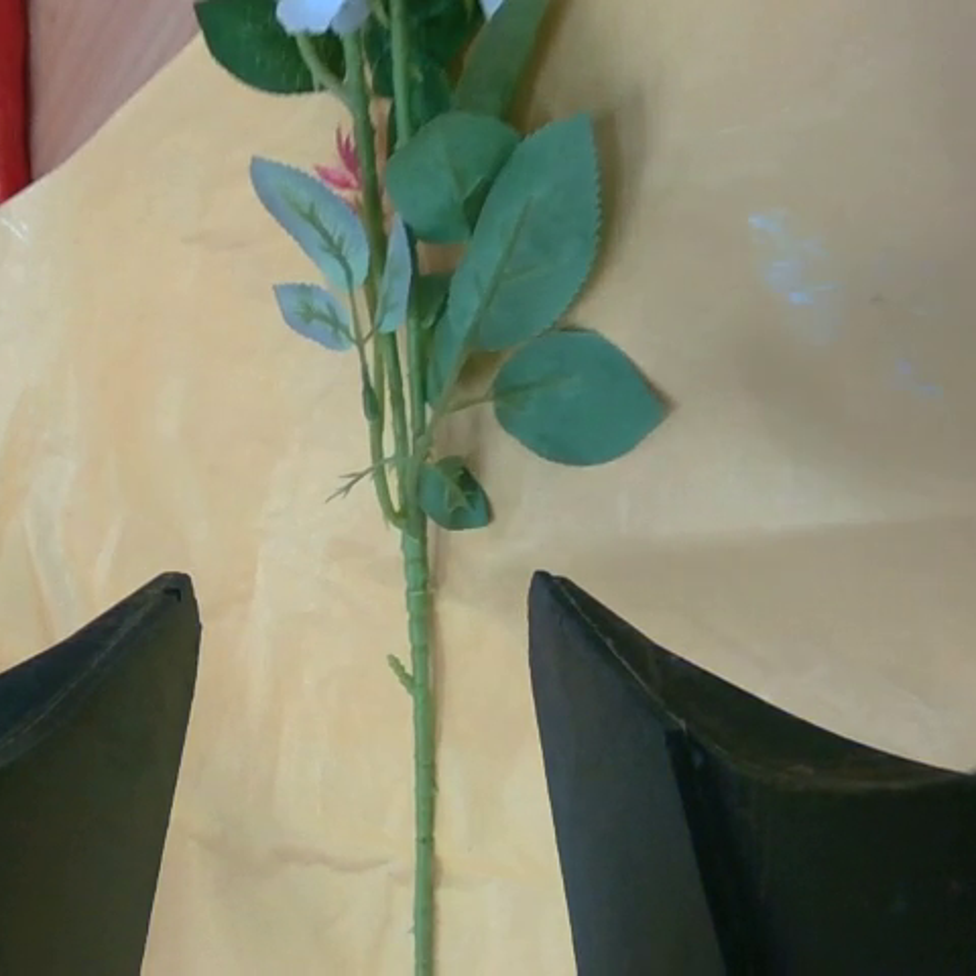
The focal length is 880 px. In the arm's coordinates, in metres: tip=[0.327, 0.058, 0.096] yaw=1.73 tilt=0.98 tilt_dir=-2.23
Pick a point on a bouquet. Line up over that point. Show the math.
Bouquet: at (442, 224)
Spot straight below the gripper: (593, 502)
Gap right in the image ≈ -0.028 m
Gap up in the image ≈ 0.063 m
Image right, in the arm's axes = (cos(yaw), sin(yaw)) = (cos(1.73), sin(1.73)) = (-0.159, 0.987)
Image up, in the arm's axes = (-sin(yaw), cos(yaw)) = (-0.987, -0.159)
Move = gap right · image right + gap up · image up = -0.028 · (-0.159, 0.987) + 0.063 · (-0.987, -0.159) = (-0.058, -0.038) m
New position = tip + move = (0.327, 0.058) + (-0.058, -0.038) = (0.269, 0.020) m
Length of the move = √((-0.058)² + (-0.038)²) = 0.069 m
Lined up to begin with (within 0.02 m)? 0.069 ≥ 0.02, so no
